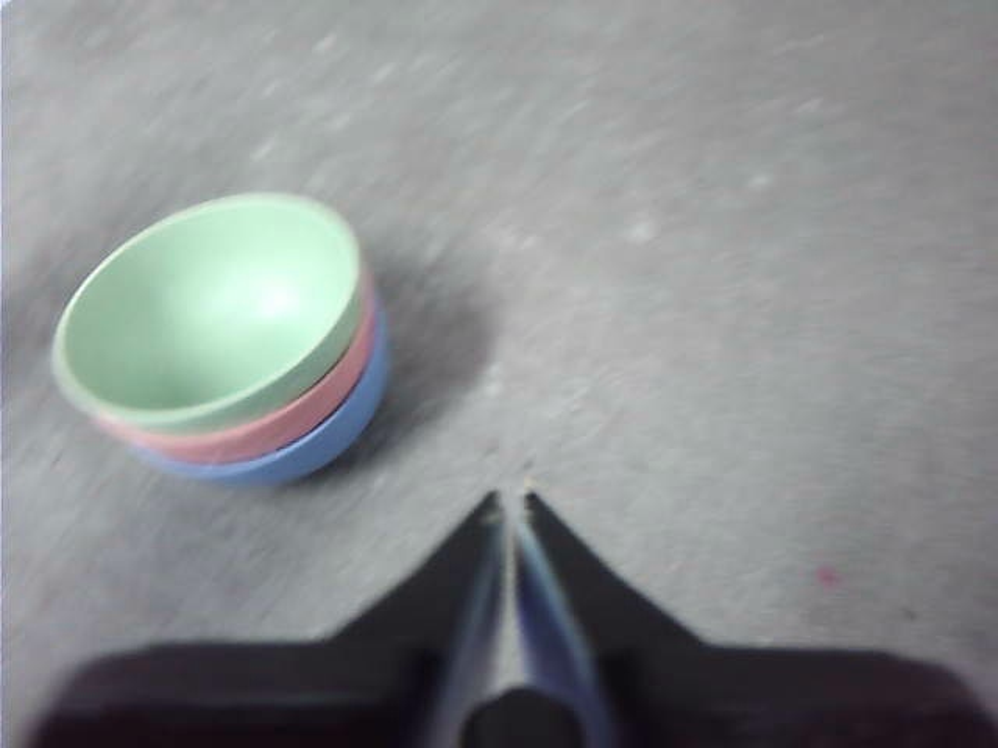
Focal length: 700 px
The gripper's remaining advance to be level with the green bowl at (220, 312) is 0.29 m.
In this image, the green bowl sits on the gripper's left.
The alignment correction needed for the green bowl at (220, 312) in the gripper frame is 0.17 m left and 0.05 m down.
